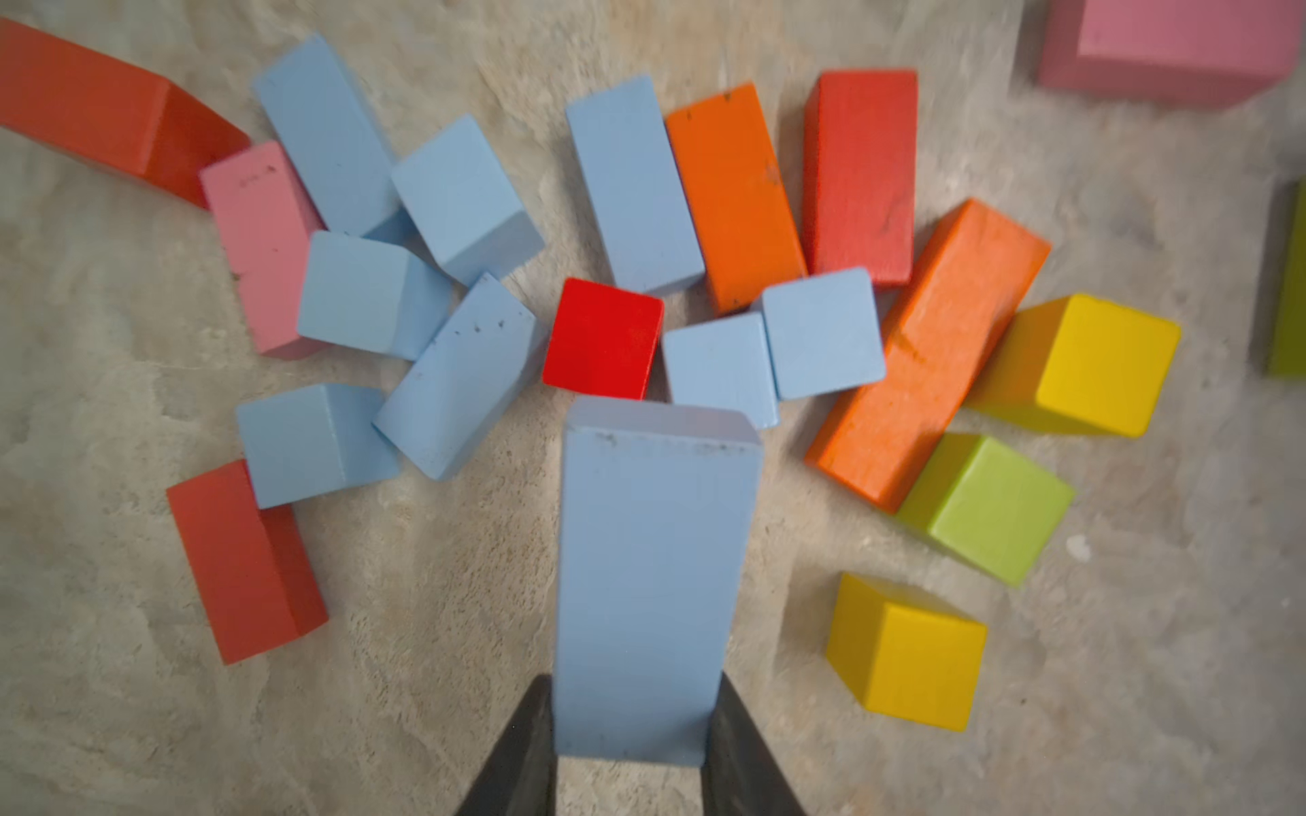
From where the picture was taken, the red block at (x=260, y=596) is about 15 cm away.
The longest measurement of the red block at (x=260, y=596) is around 6 cm.
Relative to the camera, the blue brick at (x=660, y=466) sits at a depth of 7 cm.
